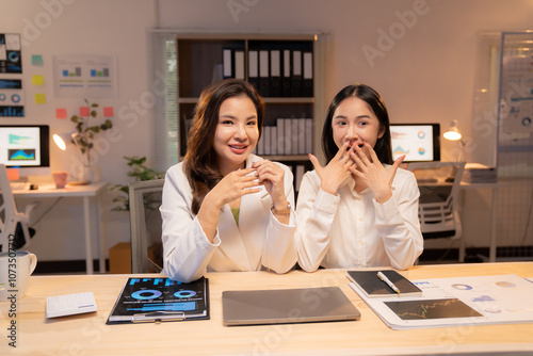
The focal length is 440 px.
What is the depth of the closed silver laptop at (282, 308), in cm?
104.3
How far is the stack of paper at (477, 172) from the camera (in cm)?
360.4
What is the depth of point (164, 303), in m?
1.083
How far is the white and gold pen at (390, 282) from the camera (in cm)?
118.5
